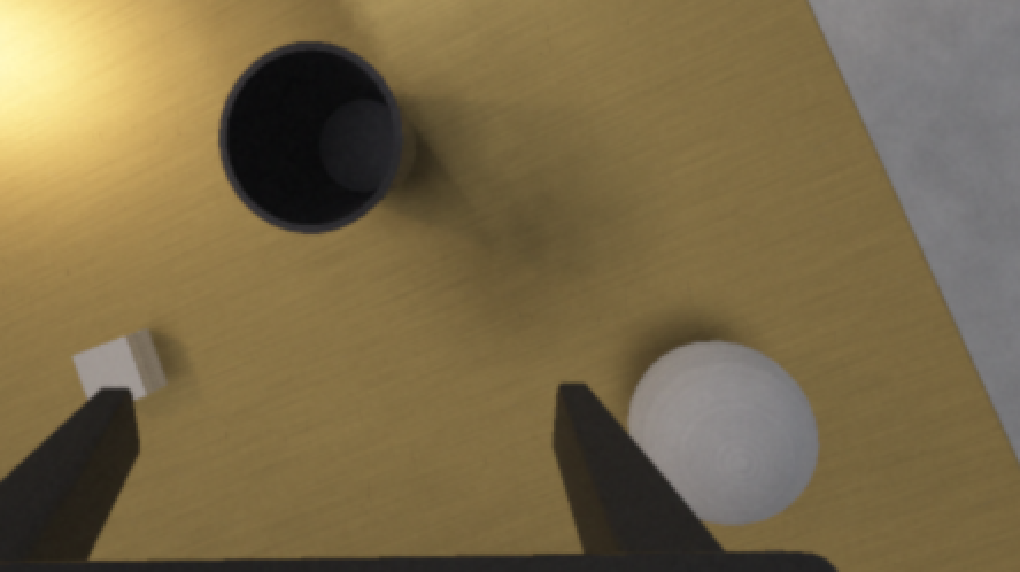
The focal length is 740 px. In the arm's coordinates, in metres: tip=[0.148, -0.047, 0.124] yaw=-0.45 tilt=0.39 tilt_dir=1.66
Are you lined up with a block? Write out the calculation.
Block: at (122, 366)
Spot straight below the gripper: (466, 275)
Gap right in the picture ~ -0.158 m
Gap up in the picture ~ -0.043 m
Picture right, in the arm's axes = (cos(yaw), sin(yaw)) = (cos(-0.45), sin(-0.45)) = (0.900, -0.435)
Picture up, in the arm's axes = (-sin(yaw), cos(yaw)) = (0.435, 0.900)
Move = gap right * picture right + gap up * picture up = -0.158 * (0.900, -0.435) + (-0.043) * (0.435, 0.900) = (-0.161, 0.030) m
New position = tip + move = (0.148, -0.047) + (-0.161, 0.030) = (-0.013, -0.017) m
Distance to move = sqrt((-0.161)**2 + 0.030**2) = 0.164 m
Lined up (within 0.02 m)? 0.164 >= 0.02, so no
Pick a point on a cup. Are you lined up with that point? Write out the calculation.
Cup: at (313, 138)
Spot straight below the gripper: (466, 275)
Gap right in the picture ~ -0.068 m
Gap up in the picture ~ 0.061 m
Picture right, in the arm's axes = (cos(yaw), sin(yaw)) = (cos(-0.45), sin(-0.45)) = (0.900, -0.435)
Picture up, in the arm's axes = (-sin(yaw), cos(yaw)) = (0.435, 0.900)
Move = gap right * picture right + gap up * picture up = -0.068 * (0.900, -0.435) + 0.061 * (0.435, 0.900) = (-0.035, 0.084) m
New position = tip + move = (0.148, -0.047) + (-0.035, 0.084) = (0.113, 0.037) m
Distance to move = sqrt((-0.035)**2 + 0.084**2) = 0.091 m
Lined up (within 0.02 m)? 0.091 >= 0.02, so no
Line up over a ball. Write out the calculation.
Ball: at (727, 430)
Spot straight below the gripper: (466, 275)
Gap right in the picture ~ 0.096 m
Gap up in the picture ~ -0.041 m
Picture right, in the arm's axes = (cos(yaw), sin(yaw)) = (cos(-0.45), sin(-0.45)) = (0.900, -0.435)
Picture up, in the arm's axes = (-sin(yaw), cos(yaw)) = (0.435, 0.900)
Move = gap right * picture right + gap up * picture up = 0.096 * (0.900, -0.435) + (-0.041) * (0.435, 0.900) = (0.069, -0.079) m
New position = tip + move = (0.148, -0.047) + (0.069, -0.079) = (0.217, -0.126) m
Distance to move = sqrt(0.069**2 + (-0.079)**2) = 0.105 m
Already lined up (within 0.02 m)? 0.105 >= 0.02, so no
